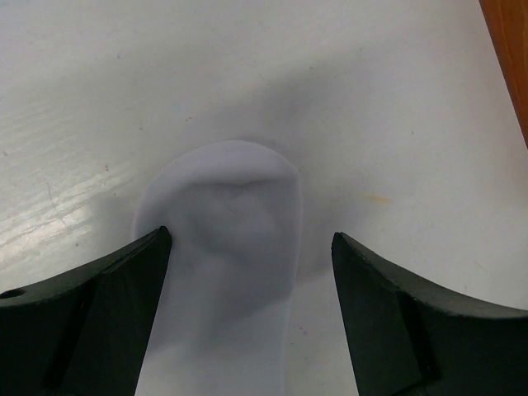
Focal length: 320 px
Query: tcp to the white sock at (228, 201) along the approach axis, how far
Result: 21 mm.
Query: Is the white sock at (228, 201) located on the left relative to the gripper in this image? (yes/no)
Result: Yes.
